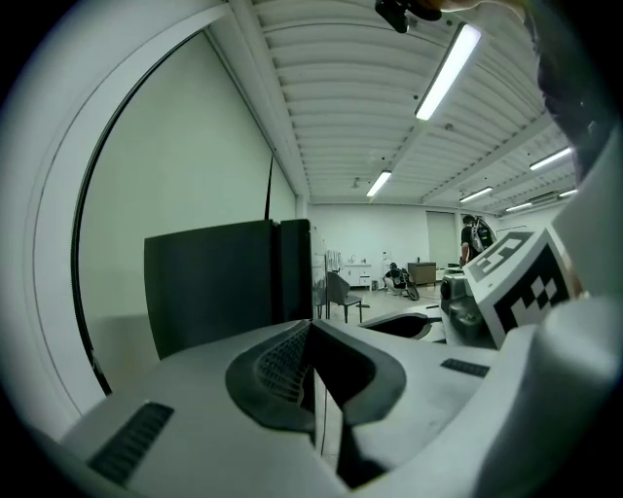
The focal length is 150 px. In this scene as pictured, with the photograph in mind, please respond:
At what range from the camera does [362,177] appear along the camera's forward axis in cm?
338.3

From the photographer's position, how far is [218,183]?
94.7 centimetres

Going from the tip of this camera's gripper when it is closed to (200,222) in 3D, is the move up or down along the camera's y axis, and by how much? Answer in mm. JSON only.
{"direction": "up", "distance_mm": 217}

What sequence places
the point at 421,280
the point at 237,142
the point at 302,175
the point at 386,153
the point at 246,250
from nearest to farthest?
the point at 246,250, the point at 237,142, the point at 386,153, the point at 302,175, the point at 421,280

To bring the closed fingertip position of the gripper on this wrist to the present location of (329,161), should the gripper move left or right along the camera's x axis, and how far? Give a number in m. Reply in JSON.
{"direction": "right", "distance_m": 0.383}

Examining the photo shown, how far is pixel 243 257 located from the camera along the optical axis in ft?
0.587

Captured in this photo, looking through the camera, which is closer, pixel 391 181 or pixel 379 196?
pixel 391 181

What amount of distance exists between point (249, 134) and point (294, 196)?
2.349 m

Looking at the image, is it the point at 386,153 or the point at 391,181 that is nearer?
the point at 386,153

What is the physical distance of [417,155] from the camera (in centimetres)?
227.3

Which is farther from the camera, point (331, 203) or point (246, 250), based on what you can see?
point (331, 203)

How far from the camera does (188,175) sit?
65.0 centimetres

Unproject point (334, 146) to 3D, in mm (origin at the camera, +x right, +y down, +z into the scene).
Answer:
(423, -1833, 2325)

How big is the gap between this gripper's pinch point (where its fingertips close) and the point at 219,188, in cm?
121.3

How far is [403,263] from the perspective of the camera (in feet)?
14.093

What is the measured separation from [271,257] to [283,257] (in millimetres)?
16

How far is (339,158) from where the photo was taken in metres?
2.676

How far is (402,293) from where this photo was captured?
334.3cm

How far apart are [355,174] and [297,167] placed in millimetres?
1484

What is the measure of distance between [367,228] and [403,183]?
1.707 m

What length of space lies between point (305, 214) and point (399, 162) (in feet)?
8.538

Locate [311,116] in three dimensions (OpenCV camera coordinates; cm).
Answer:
(1.6, -187.3, 167.3)

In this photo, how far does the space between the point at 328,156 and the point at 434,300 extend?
12.837 feet

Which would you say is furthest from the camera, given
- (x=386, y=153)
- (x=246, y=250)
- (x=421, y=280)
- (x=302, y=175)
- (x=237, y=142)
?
(x=421, y=280)

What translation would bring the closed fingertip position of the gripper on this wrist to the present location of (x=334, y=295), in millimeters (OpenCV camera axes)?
(298, 567, 1741)

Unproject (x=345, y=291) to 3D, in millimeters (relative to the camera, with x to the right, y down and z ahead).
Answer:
(419, 535, 1735)

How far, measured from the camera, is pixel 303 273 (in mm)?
168
